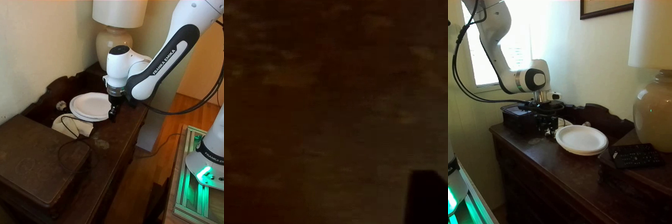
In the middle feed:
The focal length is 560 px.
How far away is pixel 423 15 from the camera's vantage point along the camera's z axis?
23.8 cm

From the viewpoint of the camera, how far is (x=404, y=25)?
239 millimetres

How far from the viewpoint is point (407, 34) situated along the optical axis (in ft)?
0.79

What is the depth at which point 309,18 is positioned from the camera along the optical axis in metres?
0.23

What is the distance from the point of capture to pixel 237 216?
0.839 feet

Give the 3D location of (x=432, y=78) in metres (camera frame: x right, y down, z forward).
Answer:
(0.038, -0.013, 0.245)

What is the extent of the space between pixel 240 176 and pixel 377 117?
0.213 ft

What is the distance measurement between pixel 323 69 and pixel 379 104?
28 millimetres

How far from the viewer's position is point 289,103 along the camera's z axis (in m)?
0.24

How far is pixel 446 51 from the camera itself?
9.55 inches

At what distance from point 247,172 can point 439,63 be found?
0.09 metres

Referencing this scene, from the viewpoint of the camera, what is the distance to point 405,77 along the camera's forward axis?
0.24 metres

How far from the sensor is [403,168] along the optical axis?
0.836ft

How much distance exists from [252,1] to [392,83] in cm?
6.7

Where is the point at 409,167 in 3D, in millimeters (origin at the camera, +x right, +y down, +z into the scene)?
(30, 24, 255)

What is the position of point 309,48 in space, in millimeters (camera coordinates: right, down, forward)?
(-11, -26, 238)
